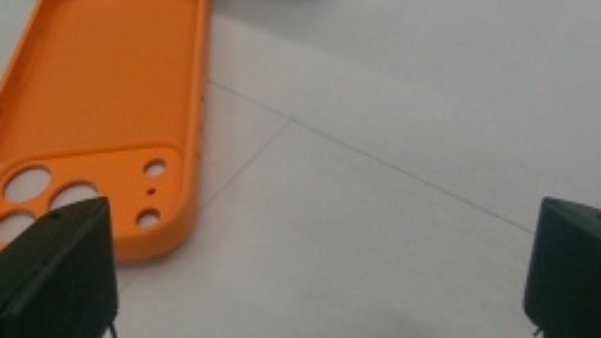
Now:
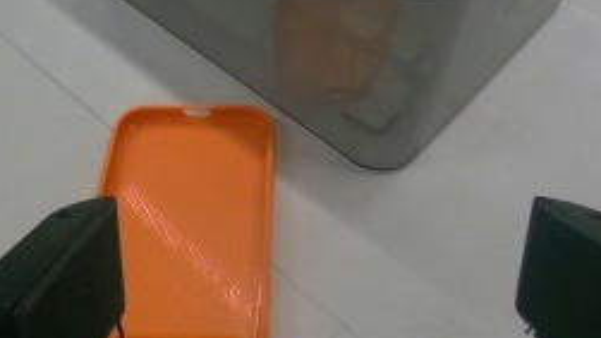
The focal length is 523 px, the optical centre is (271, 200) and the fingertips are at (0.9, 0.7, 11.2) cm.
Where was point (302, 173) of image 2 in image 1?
[240, 7]
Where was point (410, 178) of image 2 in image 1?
out of view
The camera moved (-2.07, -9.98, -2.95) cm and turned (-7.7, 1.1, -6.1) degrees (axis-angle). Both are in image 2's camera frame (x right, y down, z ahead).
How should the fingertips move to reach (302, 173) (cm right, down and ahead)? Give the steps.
Same point in image 1: (240, 7)
Lens distortion: small
With the camera's turn undone = (240, 7) rotated by (7.7, -1.1, 6.1) degrees = (254, -81)
Shift in y = -81 - 173 = -254 px
Pixels from centre = -81 - 200 = -281 px
Depth = (focal length * move down - pixels from centre * move ahead) / shift = (523 * (-9.98) - (-281) * (-2.95)) / (-254) = (-5219.54 - 828.95) / (-254) = -6048.49 / (-254) = 23.8 cm
Right of the camera = (x - centre x) * depth / focal length = (302 - 271) * 23.8 / 523 = 1.4 cm
Down from the camera = (y - centre y) * depth / focal length = (173 - 200) * 23.8 / 523 = -1.2 cm
Offset = (right, down, depth) - fingertips = (1.4, -1.2, 23.8) - (0.9, 0.7, 11.2) = (0.5, -1.9, 12.6) cm
Between the fingers? no
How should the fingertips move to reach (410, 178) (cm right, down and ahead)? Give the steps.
Same point in image 1: out of view, so can't triangulate
Estimated depth ~ 23.3 cm
Right of the camera = (x - centre x) * depth / focal length = (410 - 271) * 23.3 / 523 = 6.2 cm
Down from the camera = (y - centre y) * depth / focal length = (178 - 200) * 23.3 / 523 = -1.0 cm
Offset = (right, down, depth) - fingertips = (6.2, -1.0, 23.3) - (0.9, 0.7, 11.2) = (5.3, -1.7, 12.1) cm
Between the fingers? no
